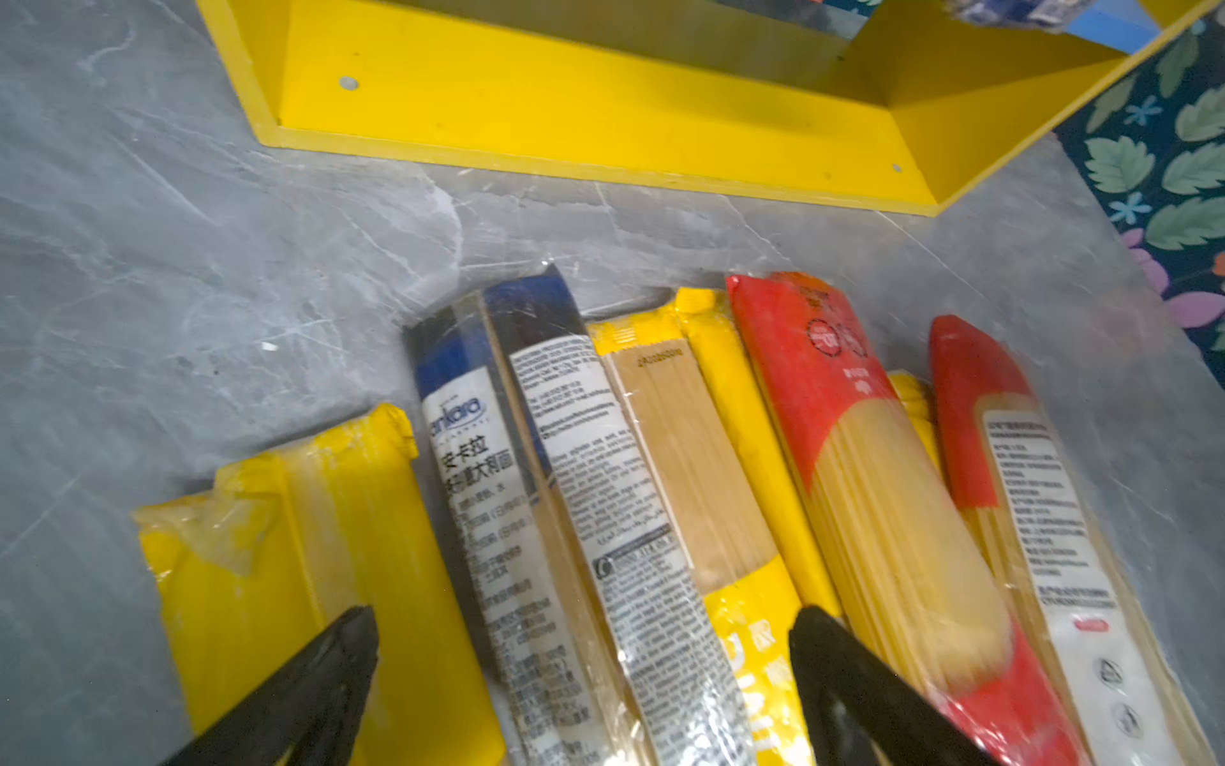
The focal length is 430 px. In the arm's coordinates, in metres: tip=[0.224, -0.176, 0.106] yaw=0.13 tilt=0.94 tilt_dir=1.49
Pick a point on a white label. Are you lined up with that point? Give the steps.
White label: pixel (670, 650)
Spot straight below the gripper: (532, 624)
Offset right in the image: about 0.048 m
Offset up in the image: about -0.007 m
Image right, in the arm's axes = (cos(yaw), sin(yaw)) = (cos(0.13), sin(0.13)) = (0.992, 0.130)
Image up, in the arm's axes = (-sin(yaw), cos(yaw)) = (-0.130, 0.992)
Move = offset right * image right + offset up * image up = 0.048 * (0.992, 0.130) + (-0.007) * (-0.130, 0.992) = (0.049, -0.001) m
Goal = tip + move = (0.224, -0.176) + (0.049, -0.001) = (0.273, -0.177) m
Distance to move = sqrt(0.049^2 + (-0.001)^2) = 0.049 m
Lined up (within 0.02 m)? 0.049 >= 0.02, so no
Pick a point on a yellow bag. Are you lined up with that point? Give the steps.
Yellow bag: pixel (308, 535)
Spot straight below the gripper: (532, 624)
Offset right in the image: about -0.076 m
Offset up in the image: about 0.026 m
Image right, in the arm's axes = (cos(yaw), sin(yaw)) = (cos(0.13), sin(0.13)) = (0.992, 0.130)
Image up, in the arm's axes = (-sin(yaw), cos(yaw)) = (-0.130, 0.992)
Move = offset right * image right + offset up * image up = -0.076 * (0.992, 0.130) + 0.026 * (-0.130, 0.992) = (-0.079, 0.016) m
Goal = tip + move = (0.224, -0.176) + (-0.079, 0.016) = (0.145, -0.160) m
Distance to move = sqrt((-0.079)^2 + 0.016^2) = 0.081 m
Lined up (within 0.02 m)? 0.081 >= 0.02, so no
